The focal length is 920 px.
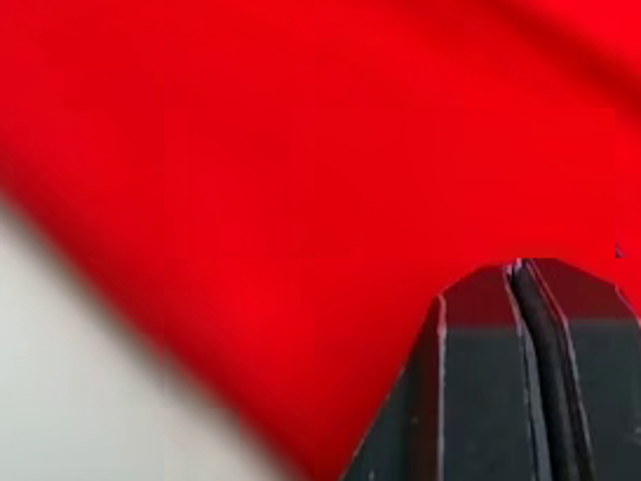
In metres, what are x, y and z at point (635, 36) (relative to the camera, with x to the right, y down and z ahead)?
(0.045, -0.029, 0.125)

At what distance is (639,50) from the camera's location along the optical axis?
4.84 inches

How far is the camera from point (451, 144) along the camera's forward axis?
12.0 cm

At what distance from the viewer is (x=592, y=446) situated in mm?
62

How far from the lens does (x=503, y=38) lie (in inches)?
5.04

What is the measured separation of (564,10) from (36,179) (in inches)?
2.96

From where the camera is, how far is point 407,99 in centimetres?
12.5

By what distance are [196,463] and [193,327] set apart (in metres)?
0.015

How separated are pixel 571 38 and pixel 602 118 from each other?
14 mm

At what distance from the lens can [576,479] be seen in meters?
0.061

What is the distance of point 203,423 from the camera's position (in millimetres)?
104

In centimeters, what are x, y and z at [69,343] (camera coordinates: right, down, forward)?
(-2.9, 1.2, 11.4)

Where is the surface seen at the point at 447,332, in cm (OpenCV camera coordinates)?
(1.0, 0.7, 7.5)

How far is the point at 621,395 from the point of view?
0.065m

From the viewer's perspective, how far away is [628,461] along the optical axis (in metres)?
0.061
